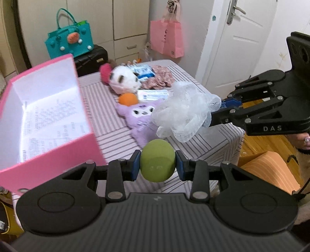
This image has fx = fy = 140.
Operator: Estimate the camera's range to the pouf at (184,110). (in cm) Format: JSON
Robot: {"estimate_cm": 17.2}
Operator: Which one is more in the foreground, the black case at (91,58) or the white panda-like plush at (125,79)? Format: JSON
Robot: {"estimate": "white panda-like plush"}
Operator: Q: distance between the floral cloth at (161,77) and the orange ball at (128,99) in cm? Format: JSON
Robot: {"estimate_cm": 13.1}
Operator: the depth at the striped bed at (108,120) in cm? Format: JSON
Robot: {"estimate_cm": 31.7}
